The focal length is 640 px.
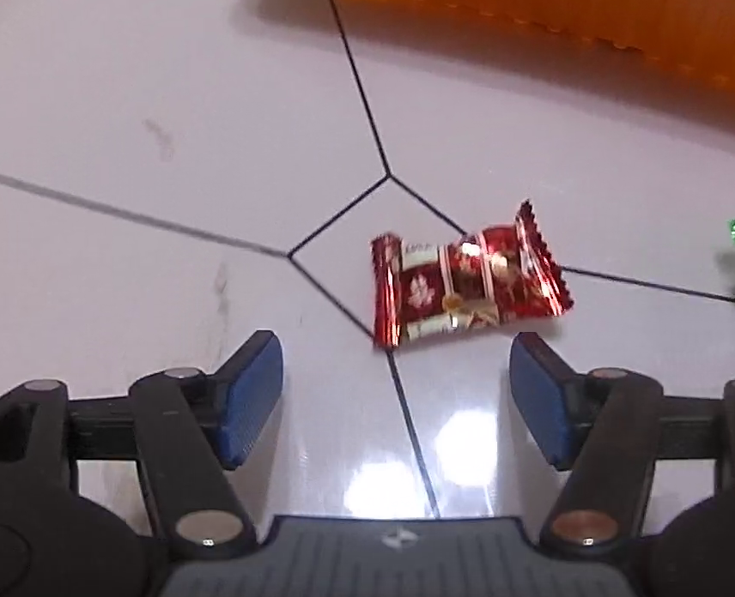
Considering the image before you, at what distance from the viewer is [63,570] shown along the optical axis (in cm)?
5.5

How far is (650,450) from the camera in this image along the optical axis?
0.261ft

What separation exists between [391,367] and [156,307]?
75 millimetres

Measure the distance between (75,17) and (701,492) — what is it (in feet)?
1.06

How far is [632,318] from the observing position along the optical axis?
18.3 cm

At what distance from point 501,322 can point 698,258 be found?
74 millimetres

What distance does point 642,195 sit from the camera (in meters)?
0.20

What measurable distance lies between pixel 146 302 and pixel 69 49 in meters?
0.15

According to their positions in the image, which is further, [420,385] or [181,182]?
[181,182]

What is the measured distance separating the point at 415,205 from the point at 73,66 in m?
0.17

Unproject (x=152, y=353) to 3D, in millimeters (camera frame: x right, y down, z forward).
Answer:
(-65, 18, 187)

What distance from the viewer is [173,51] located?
0.827 ft

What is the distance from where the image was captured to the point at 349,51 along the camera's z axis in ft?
0.81

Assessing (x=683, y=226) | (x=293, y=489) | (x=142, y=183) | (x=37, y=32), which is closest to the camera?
(x=293, y=489)

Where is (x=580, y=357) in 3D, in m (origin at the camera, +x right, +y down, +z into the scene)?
(0.061, 0.018, 0.179)

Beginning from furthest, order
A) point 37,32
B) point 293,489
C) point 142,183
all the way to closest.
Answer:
point 37,32 > point 142,183 > point 293,489

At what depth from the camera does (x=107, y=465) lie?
17.0 cm

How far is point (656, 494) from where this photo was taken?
156mm

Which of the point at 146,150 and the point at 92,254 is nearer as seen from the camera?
the point at 92,254

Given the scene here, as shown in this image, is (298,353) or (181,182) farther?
(181,182)

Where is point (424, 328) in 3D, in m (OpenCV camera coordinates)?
(0.016, 0.009, 0.178)

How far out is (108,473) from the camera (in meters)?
0.17

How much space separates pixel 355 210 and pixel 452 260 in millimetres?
45
